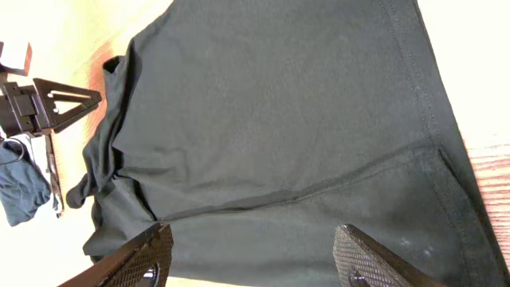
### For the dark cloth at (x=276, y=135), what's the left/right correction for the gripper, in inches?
Best guess: 0.9 inches to the right.

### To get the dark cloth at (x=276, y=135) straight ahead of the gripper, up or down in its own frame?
Shift down.

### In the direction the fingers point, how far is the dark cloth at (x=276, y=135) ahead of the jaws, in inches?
About 6.8 inches.

